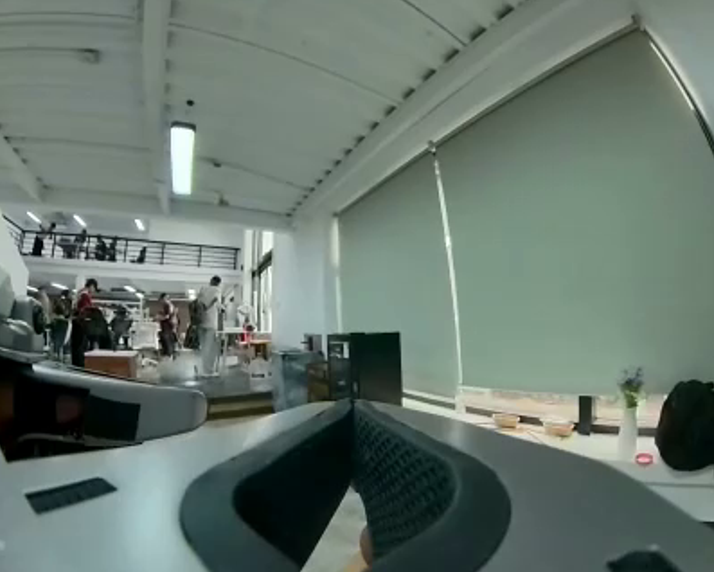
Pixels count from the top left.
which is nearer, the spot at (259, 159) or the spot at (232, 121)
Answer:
spot at (232, 121)
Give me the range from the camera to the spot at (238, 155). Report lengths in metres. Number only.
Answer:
2.57
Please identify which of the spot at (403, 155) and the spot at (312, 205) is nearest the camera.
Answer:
spot at (403, 155)
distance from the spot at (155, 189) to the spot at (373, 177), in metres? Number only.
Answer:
2.85
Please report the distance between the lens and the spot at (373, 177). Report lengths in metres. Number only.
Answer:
2.68
